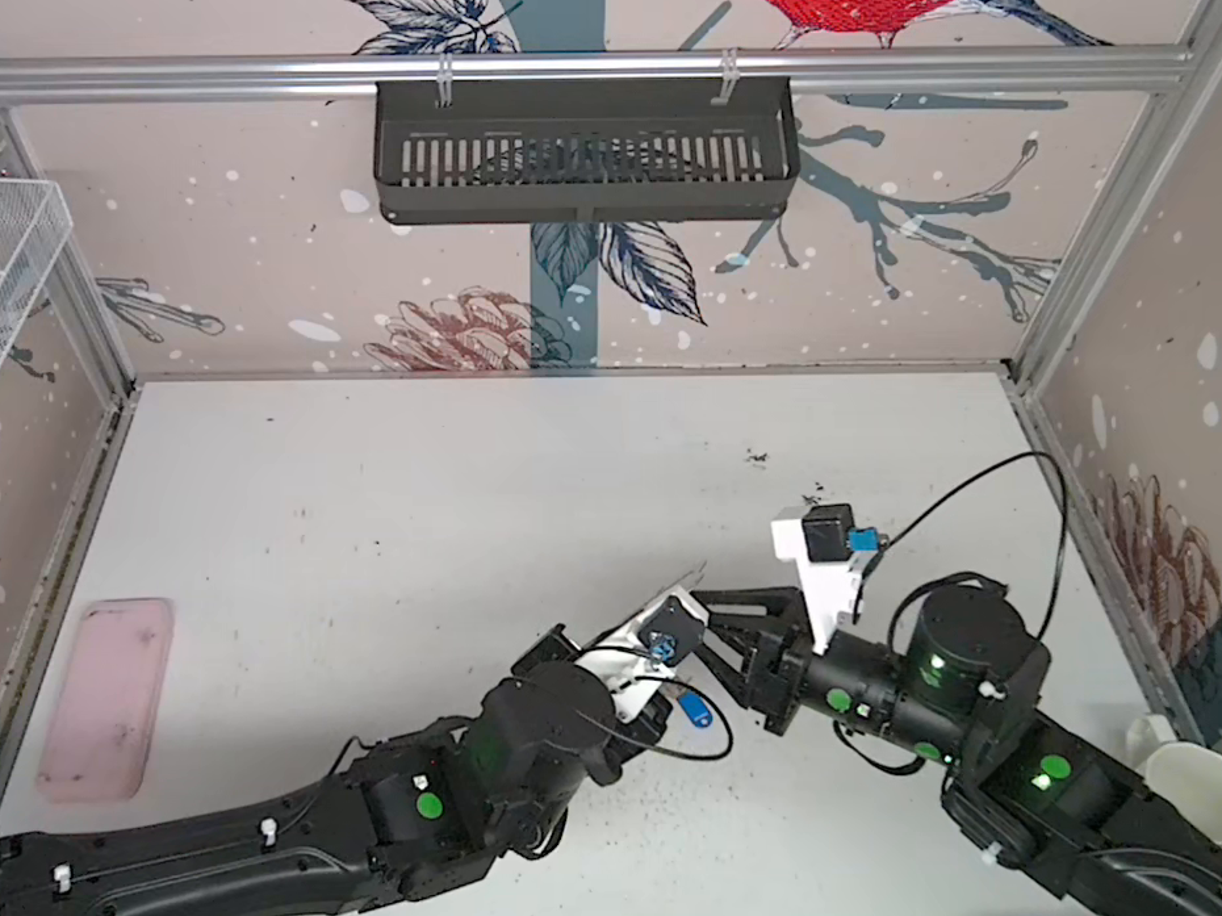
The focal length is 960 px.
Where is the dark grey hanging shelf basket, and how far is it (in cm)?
(447, 153), 97.3 cm
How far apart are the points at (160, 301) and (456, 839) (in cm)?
90.8
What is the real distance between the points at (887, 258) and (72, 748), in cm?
105.2
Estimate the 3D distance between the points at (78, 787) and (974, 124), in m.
1.13
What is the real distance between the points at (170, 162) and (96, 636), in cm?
52.5
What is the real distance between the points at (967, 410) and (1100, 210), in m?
0.27
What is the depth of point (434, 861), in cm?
53.5
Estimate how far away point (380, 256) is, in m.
1.18
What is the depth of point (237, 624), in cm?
102.0
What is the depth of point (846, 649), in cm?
62.4
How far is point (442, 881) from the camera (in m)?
0.54
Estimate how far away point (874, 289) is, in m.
1.21
